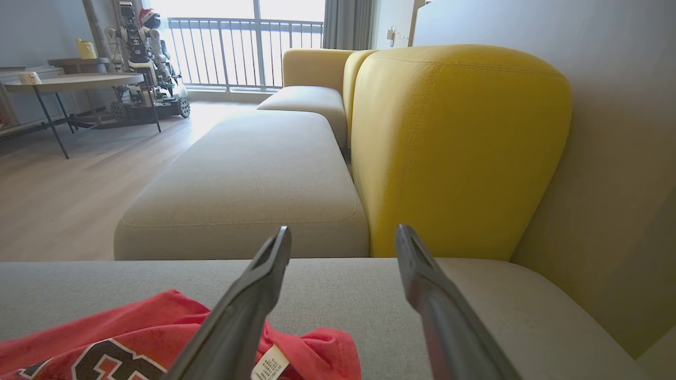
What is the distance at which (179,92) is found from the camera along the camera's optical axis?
95.82 inches

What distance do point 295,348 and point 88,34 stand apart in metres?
3.39

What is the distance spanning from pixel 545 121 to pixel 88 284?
695mm

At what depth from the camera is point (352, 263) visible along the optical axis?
1.324ft

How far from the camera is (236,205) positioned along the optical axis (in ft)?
1.91

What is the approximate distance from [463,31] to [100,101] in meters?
2.86

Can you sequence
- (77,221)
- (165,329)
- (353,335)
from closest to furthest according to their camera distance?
1. (165,329)
2. (353,335)
3. (77,221)

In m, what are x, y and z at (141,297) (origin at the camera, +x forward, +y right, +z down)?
(0.324, -0.249, 0.138)

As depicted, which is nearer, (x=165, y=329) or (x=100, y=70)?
(x=165, y=329)

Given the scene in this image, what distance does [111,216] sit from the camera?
1.07 meters

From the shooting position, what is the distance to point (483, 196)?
1.494ft

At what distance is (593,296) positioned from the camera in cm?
37.7

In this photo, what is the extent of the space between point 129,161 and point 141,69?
1019mm

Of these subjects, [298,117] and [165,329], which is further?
[298,117]

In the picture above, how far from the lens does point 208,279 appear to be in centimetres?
36.1

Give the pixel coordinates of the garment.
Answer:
(131,337)

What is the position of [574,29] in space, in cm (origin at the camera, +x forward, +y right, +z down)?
(42.7, 40.2, -27.1)

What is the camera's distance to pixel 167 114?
231.9 centimetres
